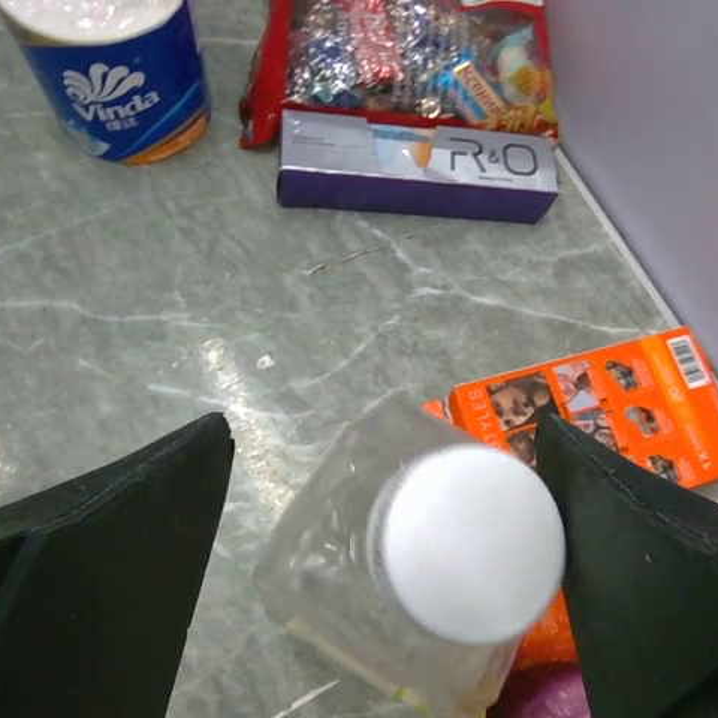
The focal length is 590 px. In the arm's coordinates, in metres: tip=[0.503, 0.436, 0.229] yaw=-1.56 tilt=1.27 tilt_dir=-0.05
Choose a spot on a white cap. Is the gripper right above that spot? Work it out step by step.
White cap: pixel (468, 552)
Spot straight below the gripper: (330, 521)
Gap right in the image ~ 0.015 m
Gap up in the image ~ -0.032 m
Image right, in the arm's axes = (cos(yaw), sin(yaw)) = (cos(-1.56), sin(-1.56)) = (0.011, -1.000)
Image up, in the arm's axes = (-sin(yaw), cos(yaw)) = (1.000, 0.011)
Move = gap right * image right + gap up * image up = 0.015 * (0.011, -1.000) + (-0.032) * (1.000, 0.011) = (-0.032, -0.015) m
Goal = tip + move = (0.503, 0.436) + (-0.032, -0.015) = (0.471, 0.421) m
Length of the move = sqrt((-0.032)**2 + (-0.015)**2) = 0.035 m
Lined up (within 0.02 m)? 0.035 >= 0.02, so no
